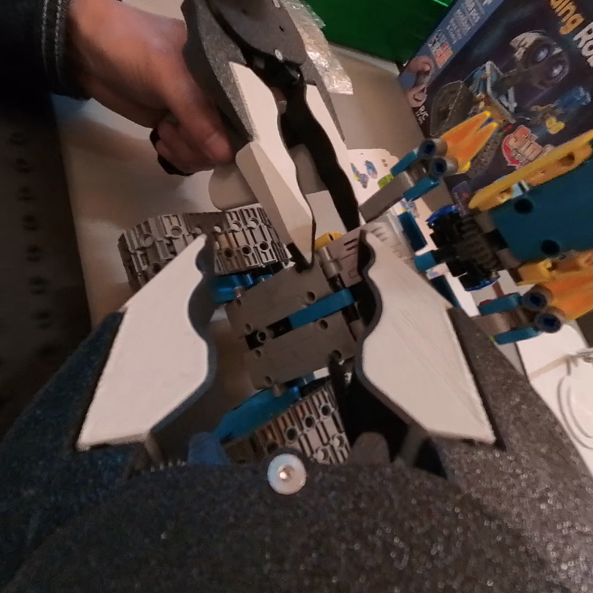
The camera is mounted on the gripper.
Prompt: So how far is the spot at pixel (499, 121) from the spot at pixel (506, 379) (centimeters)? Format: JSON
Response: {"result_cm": 44.6}

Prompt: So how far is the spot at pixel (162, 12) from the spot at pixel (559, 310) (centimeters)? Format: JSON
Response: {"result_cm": 44.6}

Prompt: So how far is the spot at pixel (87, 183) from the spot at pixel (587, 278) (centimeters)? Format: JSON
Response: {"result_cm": 30.0}

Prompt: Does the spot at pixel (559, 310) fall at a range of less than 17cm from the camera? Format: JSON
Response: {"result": true}

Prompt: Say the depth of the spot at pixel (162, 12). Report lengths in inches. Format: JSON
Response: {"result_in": 12.6}

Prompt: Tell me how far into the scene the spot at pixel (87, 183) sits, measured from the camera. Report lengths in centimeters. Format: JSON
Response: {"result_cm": 24.0}

